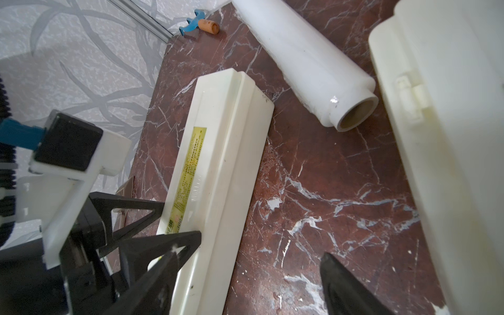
Along its own axes, the gripper should go toward the plastic wrap roll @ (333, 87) by 78 millimeters to the right and 70 millimeters up.
The along-axis distance from the fingertips to the yellow-green label works out to 145 millimeters.
Looking down the gripper's axis, the fingertips are behind the plastic wrap roll by 109 millimeters.
To aim the arm at the yellow-green label, jog it 60 millimeters to the left and 18 millimeters up.
